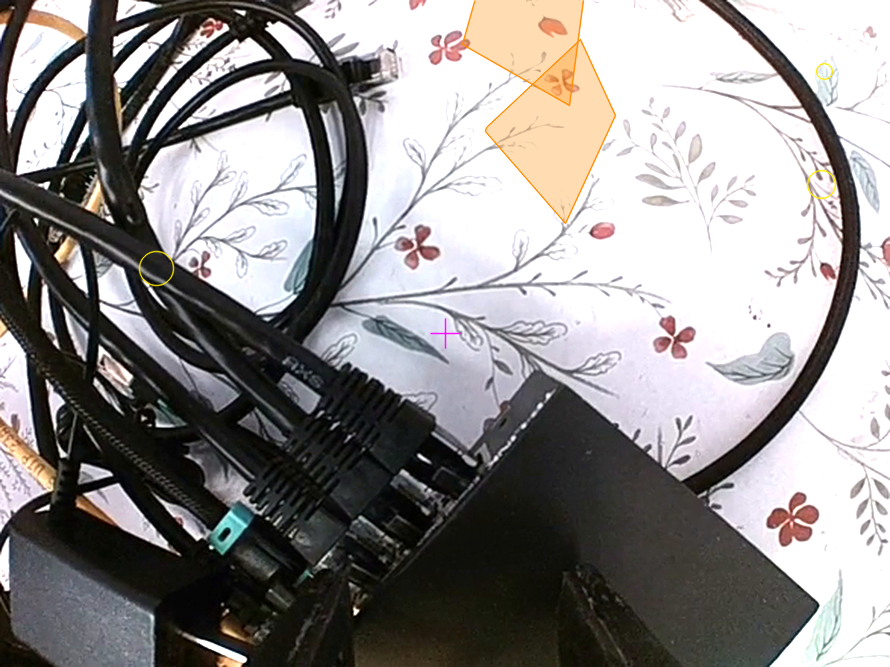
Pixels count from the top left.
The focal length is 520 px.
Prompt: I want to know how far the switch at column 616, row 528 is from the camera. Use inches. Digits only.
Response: 3.7

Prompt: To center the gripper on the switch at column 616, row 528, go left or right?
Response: right

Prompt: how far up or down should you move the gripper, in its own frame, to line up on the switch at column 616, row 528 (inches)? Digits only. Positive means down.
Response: -0.4

